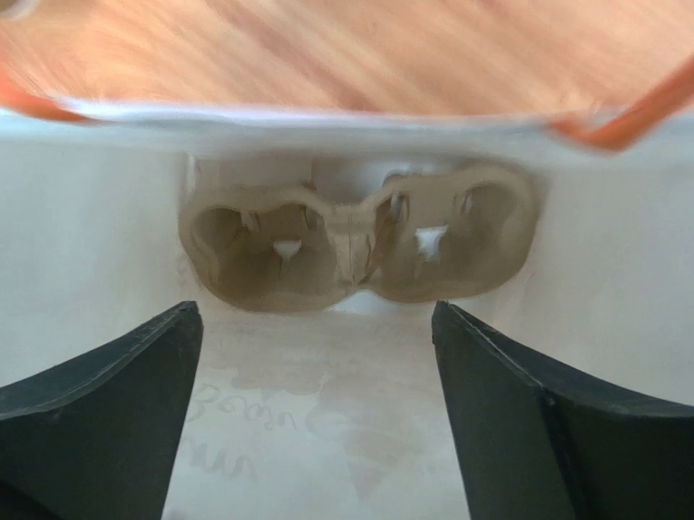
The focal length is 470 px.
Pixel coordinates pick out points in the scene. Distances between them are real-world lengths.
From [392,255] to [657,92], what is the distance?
0.204 m

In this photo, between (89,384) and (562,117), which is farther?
(562,117)

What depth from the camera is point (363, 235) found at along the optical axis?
10.95 inches

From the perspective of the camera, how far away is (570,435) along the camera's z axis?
70mm

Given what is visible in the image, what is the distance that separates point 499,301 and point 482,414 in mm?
242

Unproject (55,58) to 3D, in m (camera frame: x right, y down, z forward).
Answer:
(-0.217, -0.150, 0.329)

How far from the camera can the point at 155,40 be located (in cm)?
32.3

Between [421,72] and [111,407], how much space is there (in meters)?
0.294

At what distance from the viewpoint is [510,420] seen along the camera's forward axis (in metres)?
0.091

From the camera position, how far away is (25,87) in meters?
0.335

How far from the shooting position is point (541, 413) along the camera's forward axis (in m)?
0.078

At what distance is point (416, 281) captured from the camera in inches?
11.68

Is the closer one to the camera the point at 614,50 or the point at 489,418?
the point at 489,418

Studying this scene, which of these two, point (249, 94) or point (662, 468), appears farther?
point (249, 94)

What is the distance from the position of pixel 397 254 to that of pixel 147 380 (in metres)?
0.204

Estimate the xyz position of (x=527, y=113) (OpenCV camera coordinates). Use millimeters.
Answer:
(120, -98, 318)

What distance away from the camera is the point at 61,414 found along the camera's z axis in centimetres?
6.8
